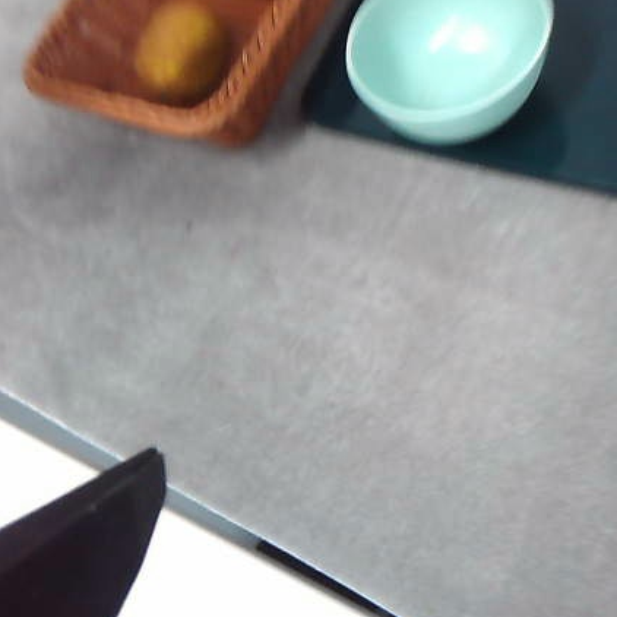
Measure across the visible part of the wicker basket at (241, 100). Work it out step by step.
Physical span ≈ 19.3 cm
Edges: (28, 54), (301, 54)
Span in pixels = 301 - 28 = 273 px
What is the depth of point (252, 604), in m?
0.350
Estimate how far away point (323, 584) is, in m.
0.348
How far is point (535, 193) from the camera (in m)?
0.391
